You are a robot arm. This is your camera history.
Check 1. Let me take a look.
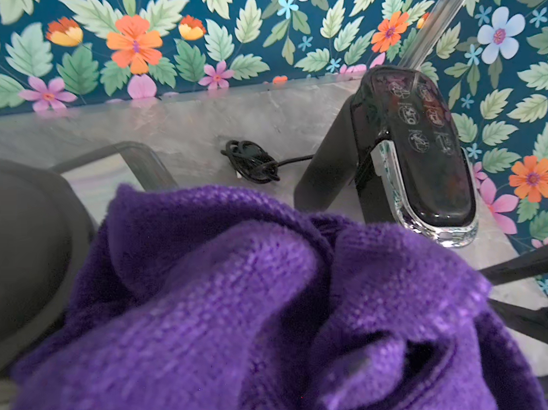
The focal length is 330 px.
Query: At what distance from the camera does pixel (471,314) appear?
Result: 2.5 inches
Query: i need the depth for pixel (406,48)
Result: 29.7 inches
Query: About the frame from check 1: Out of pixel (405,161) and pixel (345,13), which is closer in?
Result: pixel (405,161)
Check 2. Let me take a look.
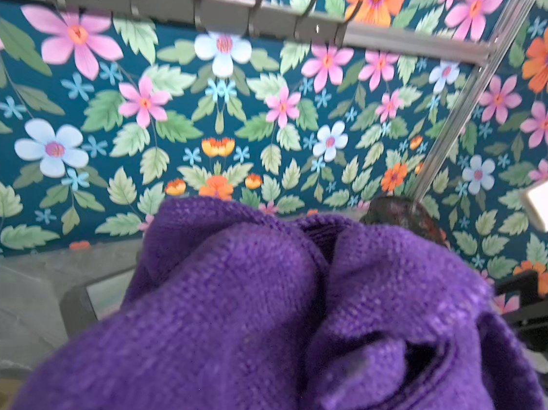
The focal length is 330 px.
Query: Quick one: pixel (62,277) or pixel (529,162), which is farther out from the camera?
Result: pixel (529,162)
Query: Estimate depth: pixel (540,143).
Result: 25.9 inches
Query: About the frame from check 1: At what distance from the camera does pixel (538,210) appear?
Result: 23.9 inches
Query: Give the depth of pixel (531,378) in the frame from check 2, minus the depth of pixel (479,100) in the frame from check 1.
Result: -23.9 inches
